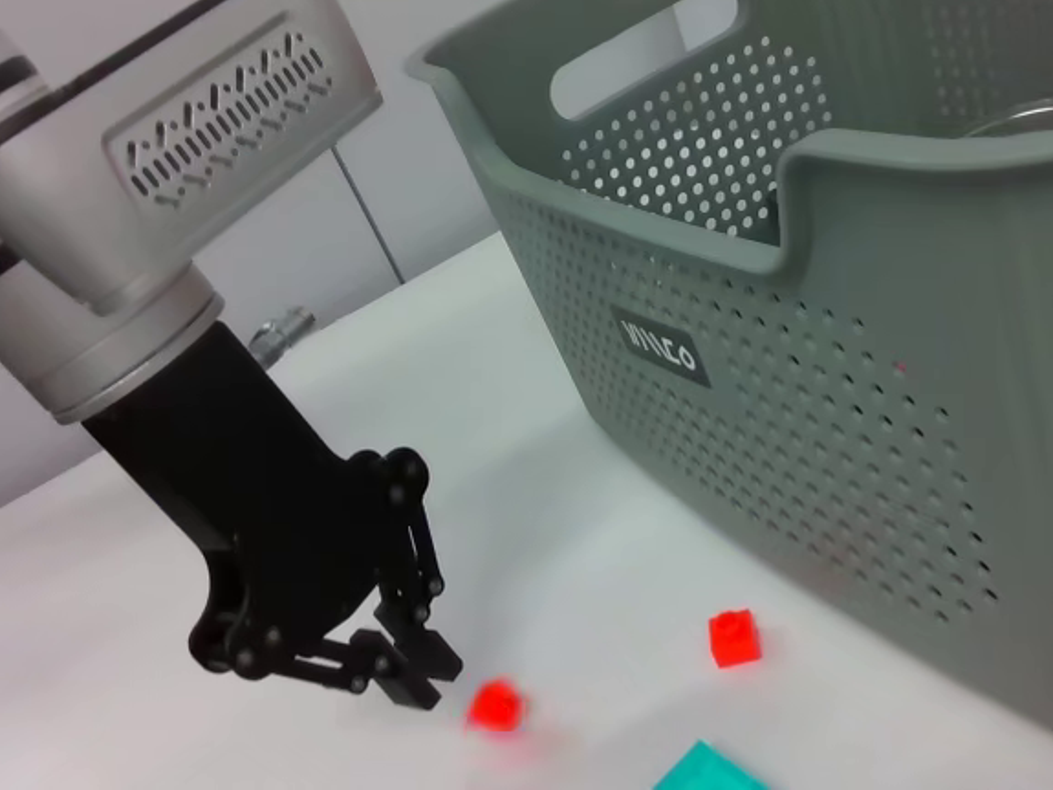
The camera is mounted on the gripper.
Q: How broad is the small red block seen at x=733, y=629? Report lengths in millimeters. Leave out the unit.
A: 16
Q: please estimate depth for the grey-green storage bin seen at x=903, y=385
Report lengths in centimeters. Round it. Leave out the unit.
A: 27
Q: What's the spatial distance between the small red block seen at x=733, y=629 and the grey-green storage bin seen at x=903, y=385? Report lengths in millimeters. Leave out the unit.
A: 149
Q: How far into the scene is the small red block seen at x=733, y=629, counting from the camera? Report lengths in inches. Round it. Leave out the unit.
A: 15
